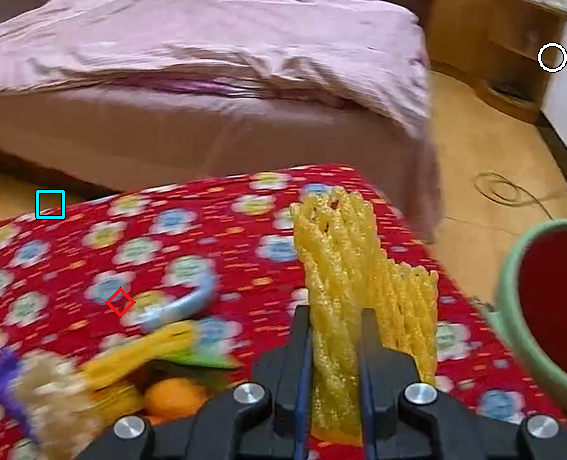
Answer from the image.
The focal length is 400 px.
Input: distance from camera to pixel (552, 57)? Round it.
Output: Depth: 1.9 m.
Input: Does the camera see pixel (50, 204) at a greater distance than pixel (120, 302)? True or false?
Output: true
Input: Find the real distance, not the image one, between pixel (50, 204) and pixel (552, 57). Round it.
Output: It's about 2.8 m.
